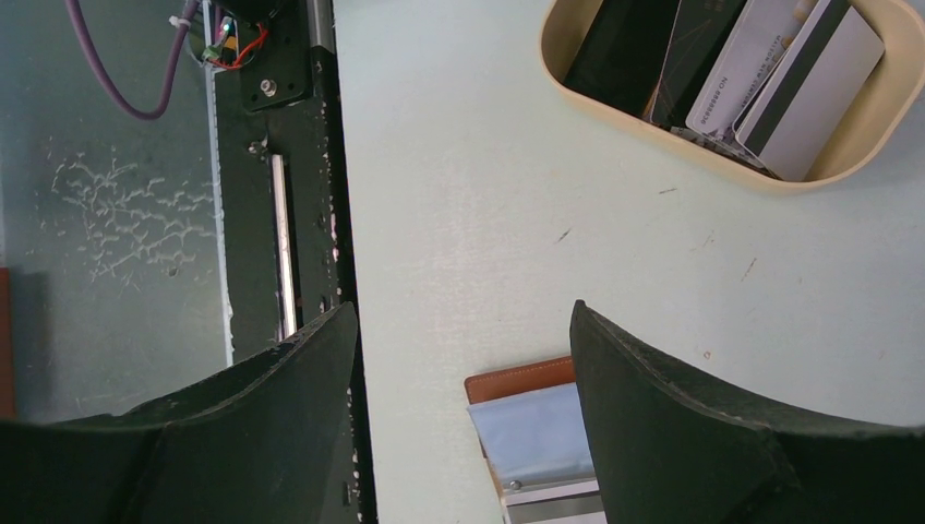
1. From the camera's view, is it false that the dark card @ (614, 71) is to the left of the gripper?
yes
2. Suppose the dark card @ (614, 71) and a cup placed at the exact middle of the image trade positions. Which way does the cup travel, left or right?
right
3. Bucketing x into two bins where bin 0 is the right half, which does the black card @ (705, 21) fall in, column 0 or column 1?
column 0
